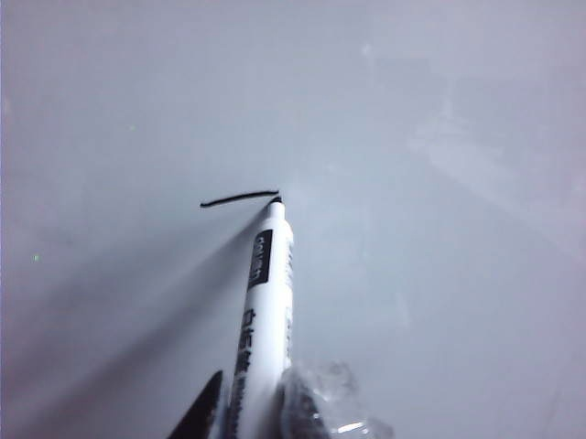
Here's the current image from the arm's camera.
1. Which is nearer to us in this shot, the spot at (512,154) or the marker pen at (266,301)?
The marker pen at (266,301).
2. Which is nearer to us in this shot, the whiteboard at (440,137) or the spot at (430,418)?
The whiteboard at (440,137).
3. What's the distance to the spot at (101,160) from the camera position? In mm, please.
178 mm.
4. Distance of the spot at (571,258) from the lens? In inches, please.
7.2 in.
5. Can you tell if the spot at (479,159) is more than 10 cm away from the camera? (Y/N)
Y.
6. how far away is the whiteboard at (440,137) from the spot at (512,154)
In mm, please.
30 mm.
